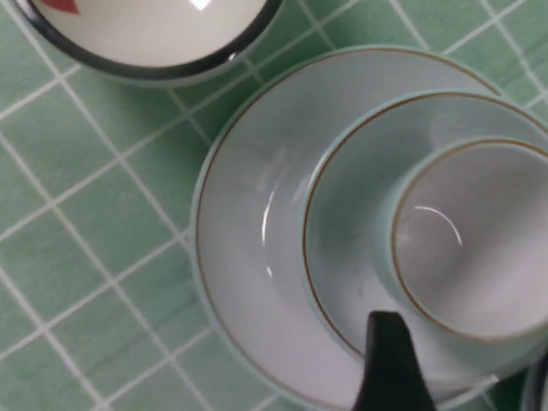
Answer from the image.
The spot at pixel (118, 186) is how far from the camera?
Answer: Estimated at 25.6 centimetres.
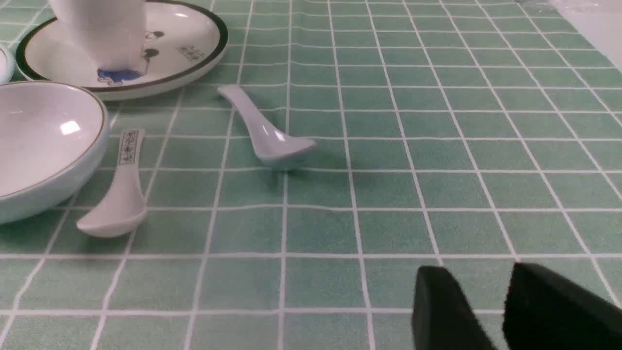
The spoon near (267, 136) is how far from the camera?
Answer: Estimated at 34.5 centimetres.
